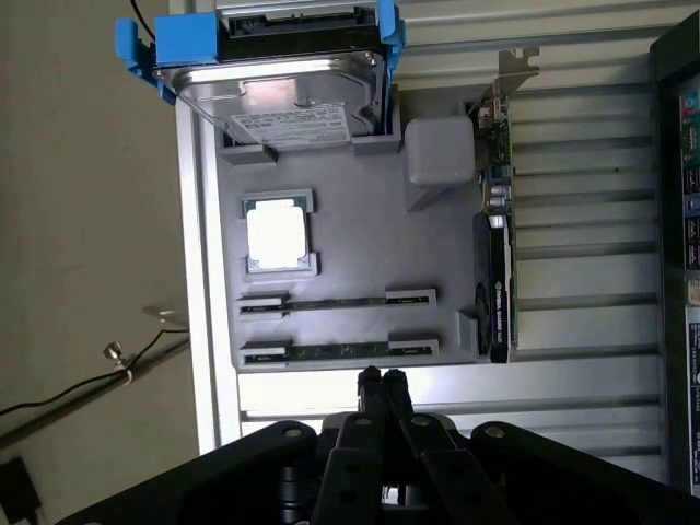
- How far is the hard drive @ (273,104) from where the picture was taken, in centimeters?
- 21.7 centimeters.
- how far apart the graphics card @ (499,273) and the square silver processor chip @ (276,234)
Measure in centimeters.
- 15.7 centimeters.
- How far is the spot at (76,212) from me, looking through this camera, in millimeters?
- 1238 millimeters.
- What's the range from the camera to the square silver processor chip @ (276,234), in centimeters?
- 31.4 centimeters.
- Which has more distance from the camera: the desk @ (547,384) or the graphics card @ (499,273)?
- The desk.
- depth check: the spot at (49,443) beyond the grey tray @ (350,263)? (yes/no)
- Yes.
